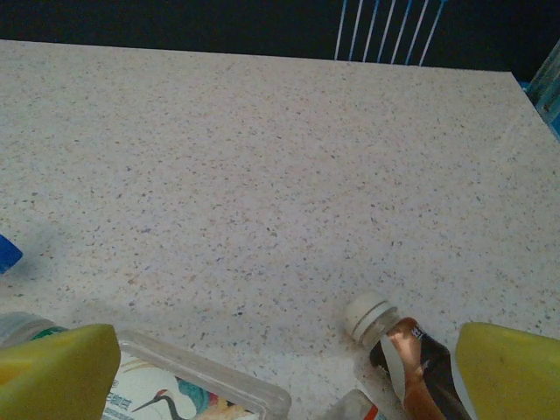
To center the brown bottle on the gripper's axis, what sideways and vertical motion is required? I need it in m.
0.070 meters to the right and 0.077 meters down
To center the gripper on the white cap at (364, 311), go left or right?
Right
Approach-axis distance from fingertips to the brown bottle, please. I need it in m.
Approximately 0.058 meters
